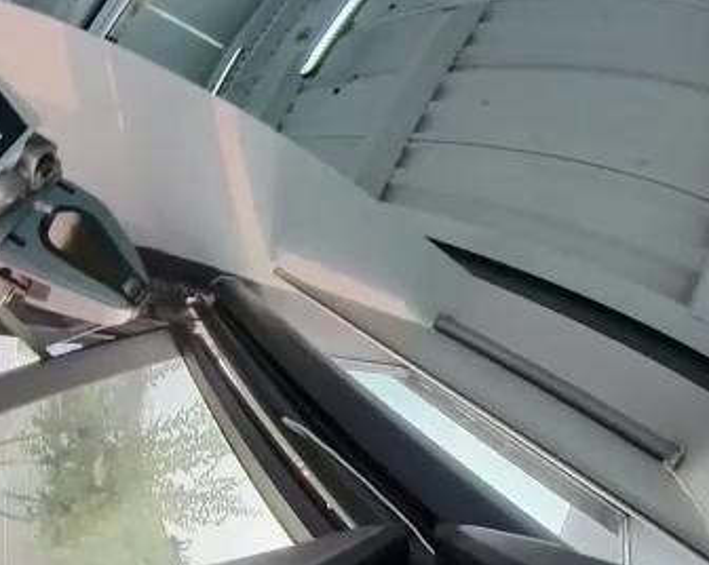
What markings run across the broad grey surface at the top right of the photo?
Thin, dark, curved lines run across it.
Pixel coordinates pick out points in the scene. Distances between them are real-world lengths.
What distance separates the spot at pixel [551, 277] from the spot at pixel [583, 195]?
491mm
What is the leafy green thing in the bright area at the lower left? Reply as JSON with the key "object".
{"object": "foliage"}
From the camera's point of view, is the spot at pixel [583, 195] more than 3000mm away? (Y/N)
N
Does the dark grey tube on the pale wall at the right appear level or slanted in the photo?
It appears slanted, sloping down to the right.
